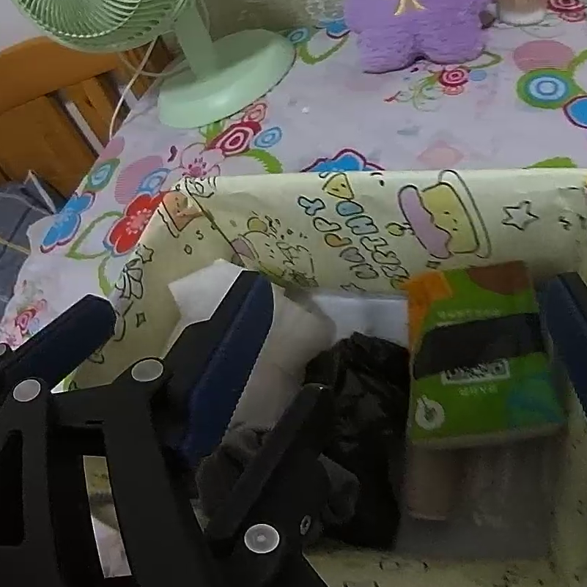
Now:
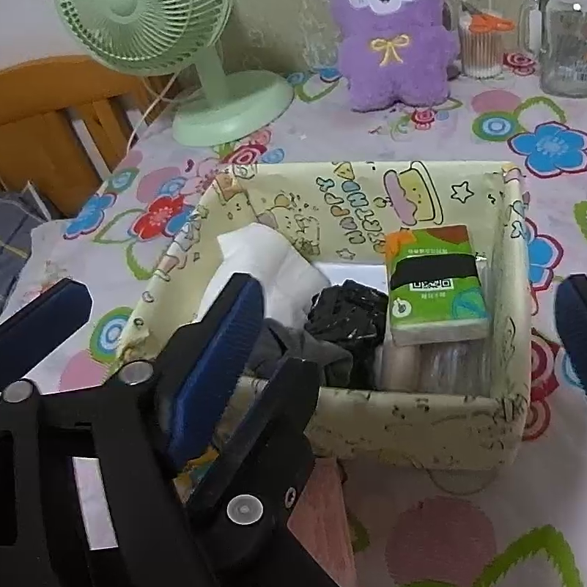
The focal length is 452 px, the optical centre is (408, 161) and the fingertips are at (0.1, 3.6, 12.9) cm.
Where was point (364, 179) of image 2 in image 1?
[369, 198]
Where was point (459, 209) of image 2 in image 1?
[515, 239]
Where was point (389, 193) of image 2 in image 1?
[408, 216]
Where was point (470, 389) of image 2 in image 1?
[526, 501]
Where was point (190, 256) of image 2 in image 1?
[130, 321]
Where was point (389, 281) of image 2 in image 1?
[413, 357]
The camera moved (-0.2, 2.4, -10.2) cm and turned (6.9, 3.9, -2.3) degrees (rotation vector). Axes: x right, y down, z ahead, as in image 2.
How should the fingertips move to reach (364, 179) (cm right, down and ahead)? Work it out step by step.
Same point in image 1: (369, 198)
Lens distortion: small
Without the rotation = (369, 198) rotated by (-6.9, -3.9, 2.3) degrees = (334, 252)
Disparity in y = 252 − 179 = 73 px
Pixels from centre = 252 − 161 = 91 px
Depth = (focal length × move down − pixels from centre × move ahead) ÷ disparity = (452 × 2.4 − 91 × (-10.2)) ÷ 73 = (1084.8 − (-928.2)) ÷ 73 = 2013 ÷ 73 = 27.6 cm
Right of the camera = (x − centre x) × depth ÷ focal length = (364 − 408) × 27.6 ÷ 452 = -2.7 cm
Down from the camera = (y − centre y) × depth ÷ focal length = (179 − 161) × 27.6 ÷ 452 = 1.1 cm
Offset = (right, down, depth) − fingertips = (-2.7, 1.1, 27.6) − (0.1, 3.6, 12.9) = (-2.8, -2.5, 14.7) cm
Between the fingers? no
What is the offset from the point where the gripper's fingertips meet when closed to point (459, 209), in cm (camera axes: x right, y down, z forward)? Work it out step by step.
Same point in image 1: (515, 239)
Lens distortion: small
Without the rotation = (515, 239) rotated by (-6.9, -3.9, 2.3) degrees = (481, 299)
Disparity in y = 299 − 209 = 90 px
Pixels from centre = 299 − 161 = 138 px
Depth = (focal length × move down − pixels from centre × move ahead) ÷ disparity = (452 × 2.4 − 138 × (-10.2)) ÷ 90 = (1084.8 − (-1407.6)) ÷ 90 = 2492.4 ÷ 90 = 27.7 cm
Right of the camera = (x − centre x) × depth ÷ focal length = (459 − 408) × 27.7 ÷ 452 = 3.1 cm
Down from the camera = (y − centre y) × depth ÷ focal length = (209 − 161) × 27.7 ÷ 452 = 2.9 cm
Offset = (right, down, depth) − fingertips = (3.1, 2.9, 27.7) − (0.1, 3.6, 12.9) = (3.0, -0.7, 14.8) cm
Between the fingers? no
